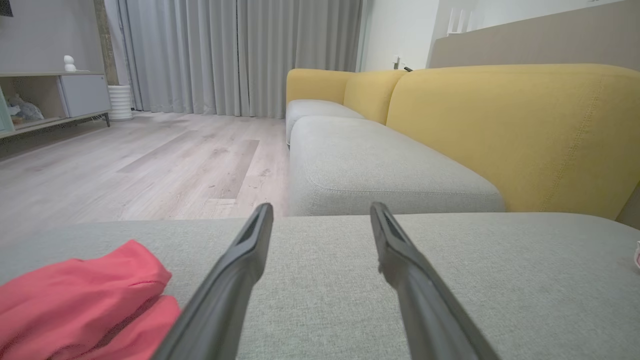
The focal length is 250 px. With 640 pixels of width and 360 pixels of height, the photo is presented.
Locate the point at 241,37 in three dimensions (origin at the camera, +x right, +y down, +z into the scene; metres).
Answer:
(-0.990, -1.926, 2.996)

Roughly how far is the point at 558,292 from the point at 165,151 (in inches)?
81.64

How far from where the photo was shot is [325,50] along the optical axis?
3.190 m

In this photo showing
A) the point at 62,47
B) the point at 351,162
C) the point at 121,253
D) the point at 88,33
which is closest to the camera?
the point at 121,253

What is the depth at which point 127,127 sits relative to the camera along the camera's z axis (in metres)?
2.263

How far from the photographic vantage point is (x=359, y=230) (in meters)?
0.332

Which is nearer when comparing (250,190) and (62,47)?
(250,190)

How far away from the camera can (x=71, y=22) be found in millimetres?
2070

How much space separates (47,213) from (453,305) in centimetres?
143.7

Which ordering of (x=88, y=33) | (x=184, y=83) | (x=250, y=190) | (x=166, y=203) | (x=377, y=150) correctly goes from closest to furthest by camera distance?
(x=377, y=150), (x=166, y=203), (x=250, y=190), (x=88, y=33), (x=184, y=83)

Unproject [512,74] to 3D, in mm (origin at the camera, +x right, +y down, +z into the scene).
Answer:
(591, -361, 727)

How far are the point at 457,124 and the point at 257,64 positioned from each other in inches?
116.24

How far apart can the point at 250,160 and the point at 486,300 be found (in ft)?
5.373

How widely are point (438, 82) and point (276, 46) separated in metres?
2.687

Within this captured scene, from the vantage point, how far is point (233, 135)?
2302mm

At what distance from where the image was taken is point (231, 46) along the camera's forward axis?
9.896 feet

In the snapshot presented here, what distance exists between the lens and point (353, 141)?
0.867m

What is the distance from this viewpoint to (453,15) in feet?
4.942

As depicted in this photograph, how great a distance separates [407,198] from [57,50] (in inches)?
122.50

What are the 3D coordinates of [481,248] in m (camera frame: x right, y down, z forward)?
(0.207, 0.074, 0.310)

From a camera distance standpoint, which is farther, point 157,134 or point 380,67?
point 380,67

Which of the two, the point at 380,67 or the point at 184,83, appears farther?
the point at 184,83

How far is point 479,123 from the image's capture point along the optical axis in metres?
0.807
